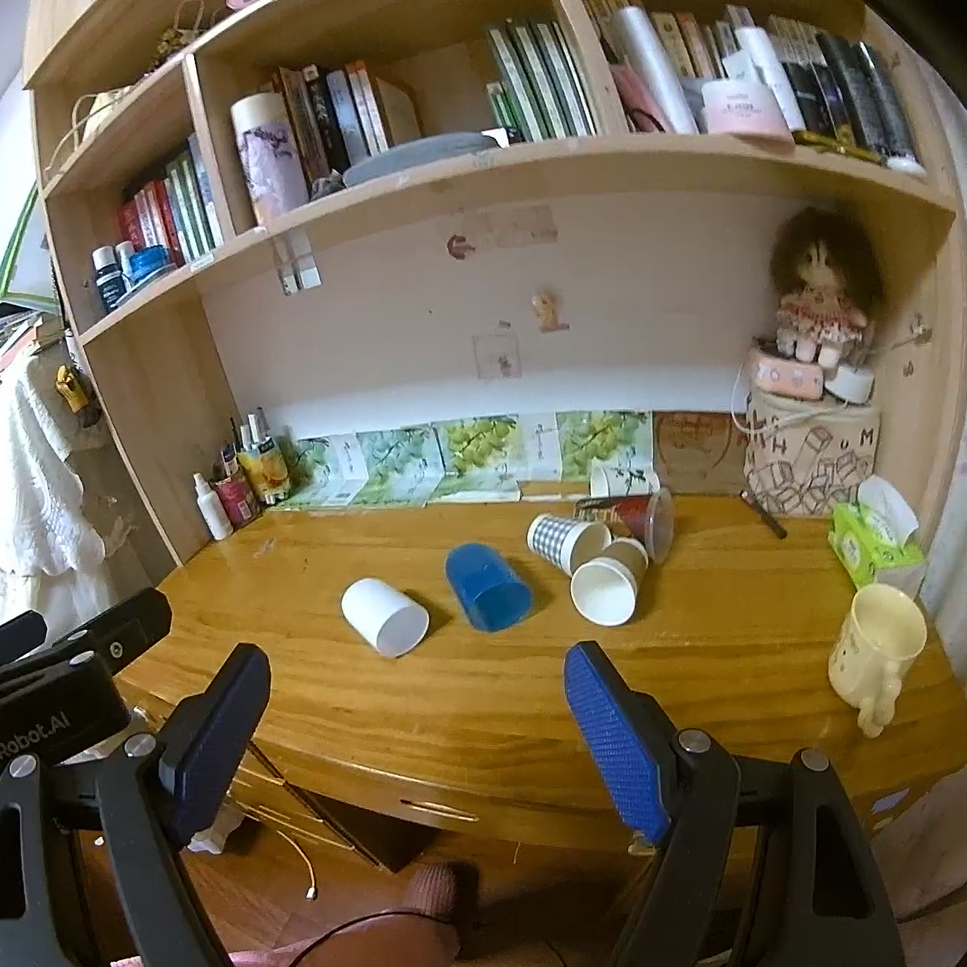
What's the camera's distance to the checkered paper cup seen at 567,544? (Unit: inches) About 19.0 inches.
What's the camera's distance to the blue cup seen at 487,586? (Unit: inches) About 17.9 inches.
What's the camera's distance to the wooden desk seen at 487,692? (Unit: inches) About 16.2 inches.
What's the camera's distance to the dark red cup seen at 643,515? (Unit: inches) About 18.4 inches.
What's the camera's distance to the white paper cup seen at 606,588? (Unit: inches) About 16.9 inches.
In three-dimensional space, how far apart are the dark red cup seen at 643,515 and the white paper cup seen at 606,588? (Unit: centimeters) About 10.4 centimeters.
